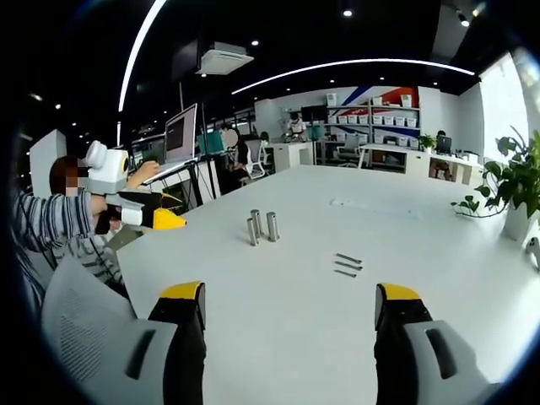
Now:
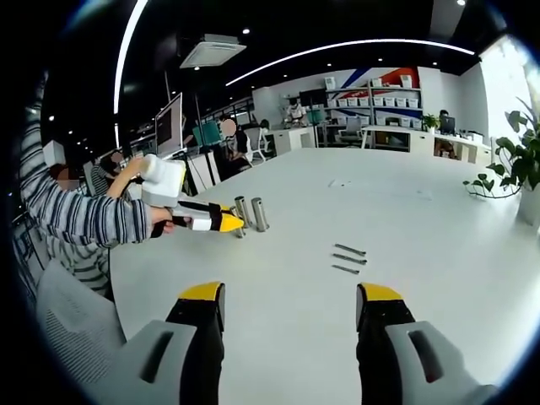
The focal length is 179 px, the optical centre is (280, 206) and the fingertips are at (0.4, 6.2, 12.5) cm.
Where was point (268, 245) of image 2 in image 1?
[279, 253]
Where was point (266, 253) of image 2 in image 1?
[278, 259]
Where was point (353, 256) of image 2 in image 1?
[351, 264]
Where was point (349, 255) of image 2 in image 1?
[348, 262]
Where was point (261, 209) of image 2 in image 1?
[274, 222]
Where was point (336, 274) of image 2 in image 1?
[337, 277]
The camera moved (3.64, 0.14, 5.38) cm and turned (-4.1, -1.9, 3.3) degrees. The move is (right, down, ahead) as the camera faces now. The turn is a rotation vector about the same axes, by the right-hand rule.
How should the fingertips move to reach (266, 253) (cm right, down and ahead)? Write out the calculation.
In image 1: (278, 259)
Lens distortion: small
With the camera's turn undone = (278, 259) rotated by (4.1, 1.9, -3.3) degrees = (287, 245)
Shift in x = 287 − 266 = 21 px
Pixels from centre = 287 − 280 = 7 px
Depth = (focal length × move right − pixels from centre × move ahead) / shift = (179 × 3.64 − 7 × 5.38) / 21 = (651.56 − 37.66) / 21 = 613.9 / 21 = 29.2 cm
Right of the camera ≈ -2.5 cm
Down from the camera ≈ 7.9 cm
Offset = (right, down, depth) − fingertips = (-2.5, 7.9, 29.2) − (0.4, 6.2, 12.5) = (-2.9, 1.7, 16.7) cm
Would the fingertips close on that exact spot? no
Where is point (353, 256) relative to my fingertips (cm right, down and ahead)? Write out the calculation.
In image 1: (351, 264)
Lens distortion: small
With the camera's turn undone = (351, 264) rotated by (4.1, 1.9, -3.3) degrees = (359, 247)
Shift in y = 247 − 256 = -9 px, too small to triangulate
Estimated depth ≈ 24.3 cm
Right of the camera ≈ 10.7 cm
Down from the camera ≈ 7.5 cm
Offset = (right, down, depth) − fingertips = (10.7, 7.5, 24.3) − (0.4, 6.2, 12.5) = (10.3, 1.3, 11.8) cm
Would the fingertips close on that exact spot? no
